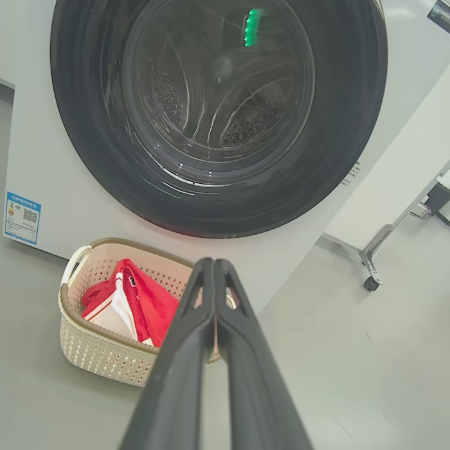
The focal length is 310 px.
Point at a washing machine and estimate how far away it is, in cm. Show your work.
Location: (204, 95)
Opposite edges: (13, 116), (381, 152)
Size in the image = sqrt((381 - 13)^2 + (152 - 116)^2) = 370 px
Physical size: about 61.8 cm
Distance = focal length * physical size / size in the image = 310 * 61.8 / 370 = 51.8 cm
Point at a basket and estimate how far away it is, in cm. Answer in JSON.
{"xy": [109, 354], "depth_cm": 46.0}
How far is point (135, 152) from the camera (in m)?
0.521
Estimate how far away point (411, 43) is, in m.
0.425
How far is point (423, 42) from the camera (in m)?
0.423
